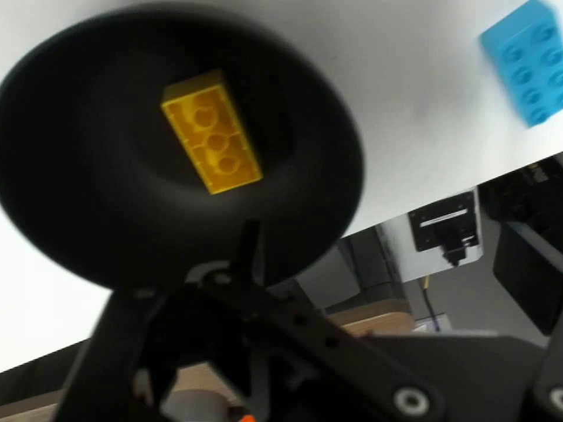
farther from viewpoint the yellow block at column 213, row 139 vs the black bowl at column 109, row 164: black bowl
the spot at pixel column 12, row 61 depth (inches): 8.9
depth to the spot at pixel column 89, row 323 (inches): 14.8
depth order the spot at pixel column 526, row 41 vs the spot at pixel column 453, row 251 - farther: spot at pixel column 453, row 251
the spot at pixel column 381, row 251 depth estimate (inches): 37.2
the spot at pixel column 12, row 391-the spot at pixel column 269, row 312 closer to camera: spot at pixel column 269, row 312
